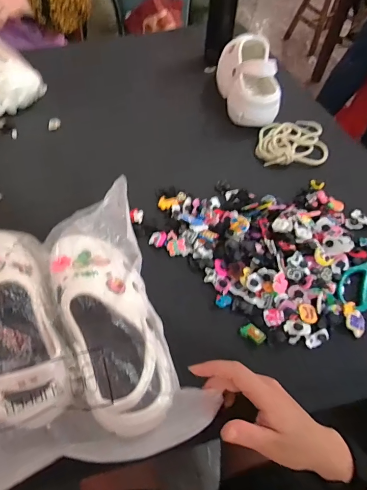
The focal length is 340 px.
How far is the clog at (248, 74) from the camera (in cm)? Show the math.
Edges: (240, 34), (256, 127)
True size ≈ 19.1 cm
Size in the image = √((256 − 240)² + (127 − 34)²) = 94 px
Depth = focal length × true size ÷ size in the image = 340 × 19.1 ÷ 94 = 69.1 cm
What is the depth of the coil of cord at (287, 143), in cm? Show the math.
Edges: (254, 148), (328, 148)
True size ≈ 14.1 cm
Size in the image = 328 − 254 = 74 px
Depth = focal length × true size ÷ size in the image = 340 × 14.1 ÷ 74 = 64.8 cm
